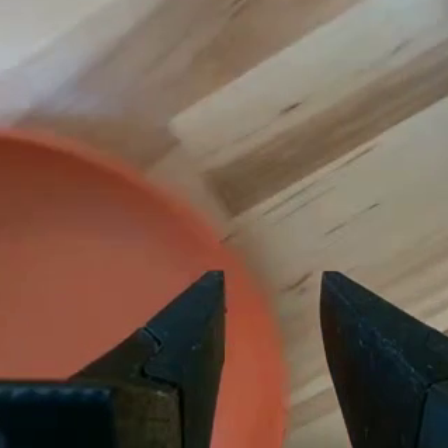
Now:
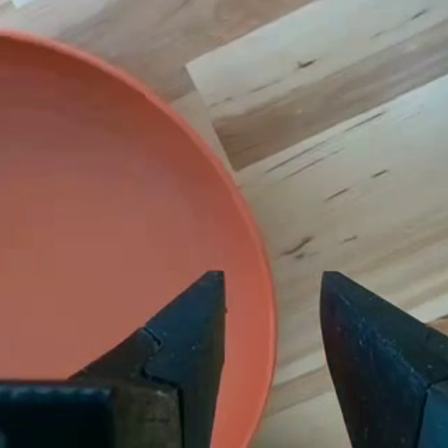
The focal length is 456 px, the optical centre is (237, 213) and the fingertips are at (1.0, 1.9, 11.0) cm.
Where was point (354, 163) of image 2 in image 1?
[348, 198]
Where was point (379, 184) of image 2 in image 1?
[374, 215]
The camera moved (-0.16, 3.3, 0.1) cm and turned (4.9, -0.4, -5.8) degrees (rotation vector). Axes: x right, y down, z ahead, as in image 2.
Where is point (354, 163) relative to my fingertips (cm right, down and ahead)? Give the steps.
Same point in image 1: (348, 198)
Lens distortion: small
Corrected for the turn = (348, 198) rotated by (-4.9, 0.4, 5.8) degrees = (351, 248)
Parallax in y = 248 - 163 = 85 px
Pixels from centre = 248 - 213 = 35 px
Depth = (focal length × move down - pixels from centre × move ahead) / parallax = (456 × 3.3 - 35 × 0.1) / 85 = (1504.8 - 3.5) / 85 = 1501.3 / 85 = 17.7 cm
Right of the camera = (x - centre x) × depth / focal length = (354 - 237) × 17.7 / 456 = 4.5 cm
Down from the camera = (y - centre y) × depth / focal length = (163 - 213) × 17.7 / 456 = -1.9 cm
Offset = (right, down, depth) - fingertips = (4.5, -1.9, 17.7) - (1.0, 1.9, 11.0) = (3.5, -3.8, 6.7) cm
Between the fingers? no
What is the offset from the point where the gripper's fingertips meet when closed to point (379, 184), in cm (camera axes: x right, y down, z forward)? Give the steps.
Same point in image 1: (374, 215)
Lens distortion: small
Corrected for the turn = (374, 215) rotated by (-4.9, 0.4, 5.8) degrees = (375, 268)
Parallax in y = 268 - 184 = 84 px
Pixels from centre = 268 - 213 = 55 px
Depth = (focal length × move down - pixels from centre × move ahead) / parallax = (456 × 3.3 - 55 × 0.1) / 84 = (1504.8 - 5.5) / 84 = 1499.3 / 84 = 17.8 cm
Right of the camera = (x - centre x) × depth / focal length = (379 - 237) × 17.8 / 456 = 5.5 cm
Down from the camera = (y - centre y) × depth / focal length = (184 - 213) × 17.8 / 456 = -1.1 cm
Offset = (right, down, depth) - fingertips = (5.5, -1.1, 17.8) - (1.0, 1.9, 11.0) = (4.5, -3.0, 6.8) cm
Between the fingers? no
